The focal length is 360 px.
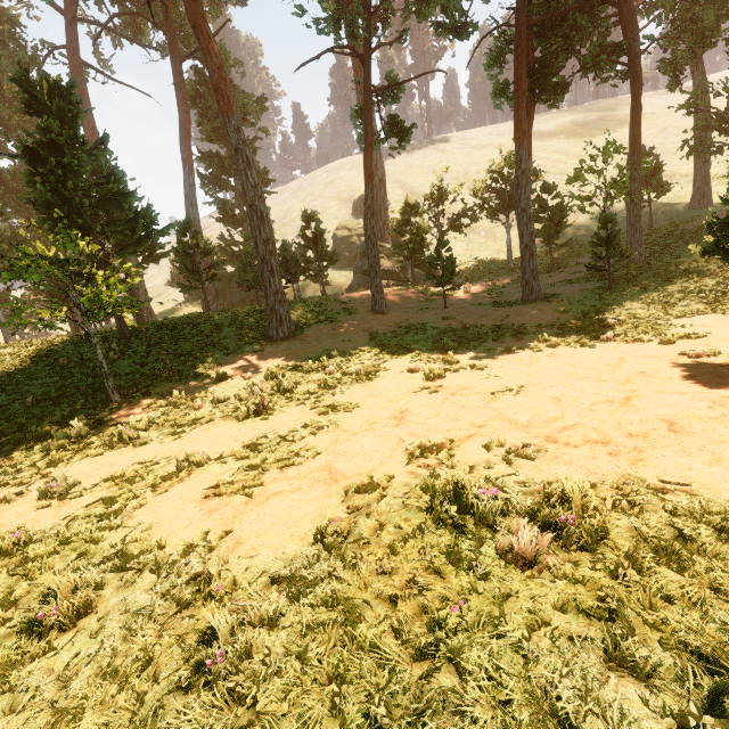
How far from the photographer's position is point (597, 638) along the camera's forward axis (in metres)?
2.30

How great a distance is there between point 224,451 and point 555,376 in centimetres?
803

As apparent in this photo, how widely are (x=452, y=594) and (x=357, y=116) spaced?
21.6 m

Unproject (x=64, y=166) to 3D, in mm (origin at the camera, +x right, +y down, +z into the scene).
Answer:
(-12229, -8052, 14852)

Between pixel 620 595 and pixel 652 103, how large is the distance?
94.9 m

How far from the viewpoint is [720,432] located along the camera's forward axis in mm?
4773

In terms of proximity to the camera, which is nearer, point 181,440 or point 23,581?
point 23,581

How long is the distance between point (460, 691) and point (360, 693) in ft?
2.06

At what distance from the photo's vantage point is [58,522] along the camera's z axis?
17.6 ft

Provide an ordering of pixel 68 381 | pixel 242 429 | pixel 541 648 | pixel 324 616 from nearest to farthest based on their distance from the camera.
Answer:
pixel 541 648
pixel 324 616
pixel 242 429
pixel 68 381

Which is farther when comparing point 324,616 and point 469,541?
point 469,541

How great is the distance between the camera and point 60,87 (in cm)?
1530

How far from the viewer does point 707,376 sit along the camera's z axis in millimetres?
7809

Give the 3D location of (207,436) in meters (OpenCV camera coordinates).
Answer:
(-3.67, 1.69, 8.53)

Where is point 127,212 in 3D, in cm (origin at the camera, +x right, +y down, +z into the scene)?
(-1080, -692, 1658)

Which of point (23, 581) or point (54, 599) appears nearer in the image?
point (54, 599)

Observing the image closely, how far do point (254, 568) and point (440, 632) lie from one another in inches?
83.3

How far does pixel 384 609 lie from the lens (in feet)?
9.48

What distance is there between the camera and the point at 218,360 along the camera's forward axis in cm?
1442

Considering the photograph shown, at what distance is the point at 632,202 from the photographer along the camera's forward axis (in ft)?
69.8

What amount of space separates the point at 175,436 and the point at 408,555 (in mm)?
7513

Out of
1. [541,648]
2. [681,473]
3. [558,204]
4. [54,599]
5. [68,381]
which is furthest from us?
[558,204]

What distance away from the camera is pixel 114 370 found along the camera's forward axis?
47.7 feet
